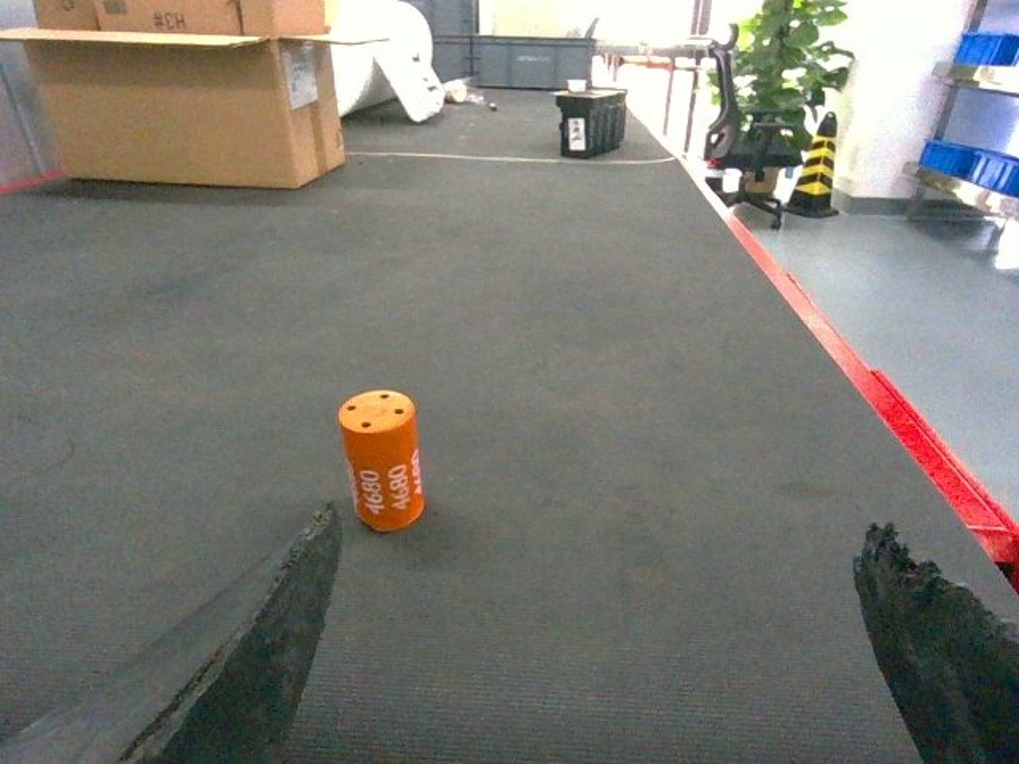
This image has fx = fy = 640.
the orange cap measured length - 9 centimeters
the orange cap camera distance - 38 centimeters
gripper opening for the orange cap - 4 centimeters
